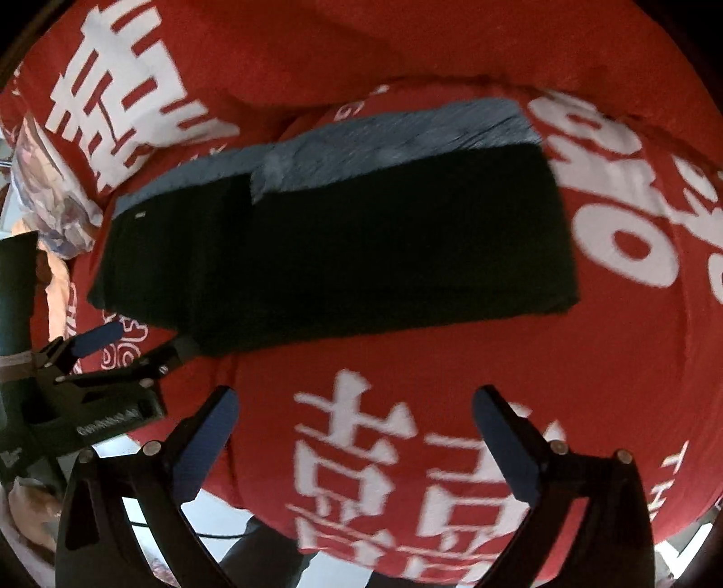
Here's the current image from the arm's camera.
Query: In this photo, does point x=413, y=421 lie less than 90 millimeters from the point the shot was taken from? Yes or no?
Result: No.
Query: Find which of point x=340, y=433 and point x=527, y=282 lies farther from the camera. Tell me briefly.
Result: Probably point x=340, y=433.
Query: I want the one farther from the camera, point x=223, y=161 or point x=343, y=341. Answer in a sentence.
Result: My answer is point x=223, y=161.
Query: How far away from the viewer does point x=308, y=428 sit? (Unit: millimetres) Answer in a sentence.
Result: It's 199 millimeters away.
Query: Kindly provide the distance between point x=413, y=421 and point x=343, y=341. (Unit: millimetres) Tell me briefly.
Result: Around 73 millimeters.
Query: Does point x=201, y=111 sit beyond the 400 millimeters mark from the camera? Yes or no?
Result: No.
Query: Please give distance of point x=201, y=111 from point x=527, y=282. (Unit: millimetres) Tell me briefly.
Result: Estimated: 349 millimeters.
